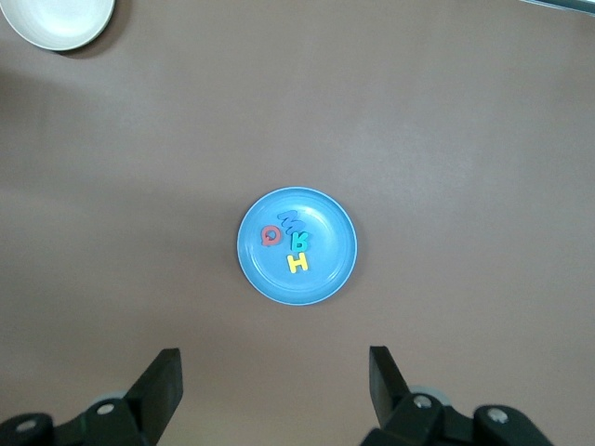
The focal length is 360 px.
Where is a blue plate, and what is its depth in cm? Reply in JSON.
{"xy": [322, 278], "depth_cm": 61.0}
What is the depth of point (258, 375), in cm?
64.4
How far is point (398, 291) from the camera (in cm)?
61.1
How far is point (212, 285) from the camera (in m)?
0.634
